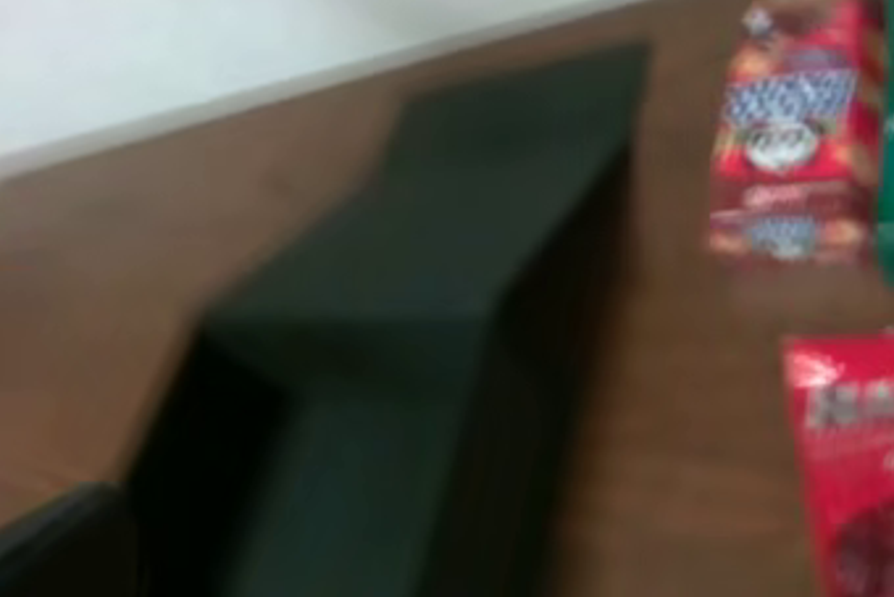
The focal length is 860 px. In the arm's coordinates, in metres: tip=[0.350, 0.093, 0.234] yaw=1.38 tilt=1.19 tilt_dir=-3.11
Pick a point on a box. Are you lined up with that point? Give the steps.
Box: pixel (372, 477)
Where the gripper would land if lowered vertically: below the picture
Gap right in the picture ~ -0.220 m
Gap up in the picture ~ 0.150 m
Picture right, in the arm's axes = (cos(yaw), sin(yaw)) = (cos(1.38), sin(1.38)) = (0.190, 0.982)
Picture up, in the arm's axes = (-sin(yaw), cos(yaw)) = (-0.982, 0.190)
Move = gap right * picture right + gap up * picture up = -0.220 * (0.190, 0.982) + 0.150 * (-0.982, 0.190) = (-0.189, -0.188) m
Goal = tip + move = (0.350, 0.093) + (-0.189, -0.188) = (0.161, -0.095) m
Distance to move = sqrt((-0.189)**2 + (-0.188)**2) = 0.267 m
Lined up (within 0.02 m)? 0.267 >= 0.02, so no
